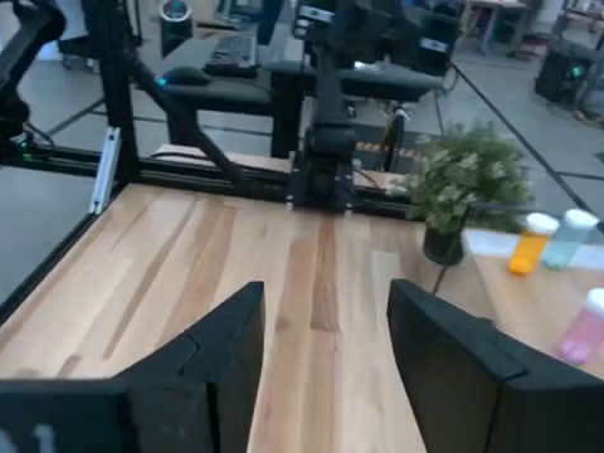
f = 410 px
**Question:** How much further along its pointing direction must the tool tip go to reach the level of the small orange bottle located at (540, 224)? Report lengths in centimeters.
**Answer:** Around 26.2cm forward.

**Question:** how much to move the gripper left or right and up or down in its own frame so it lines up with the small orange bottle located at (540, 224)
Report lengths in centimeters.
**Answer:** Move 22.5cm to the right and 7.4cm down.

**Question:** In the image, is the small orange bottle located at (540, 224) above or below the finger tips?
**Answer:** In the image, the small orange bottle located at (540, 224) is above the finger tips.

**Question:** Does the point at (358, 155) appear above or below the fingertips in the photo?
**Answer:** The point at (358, 155) appears above the fingertips in the photo.

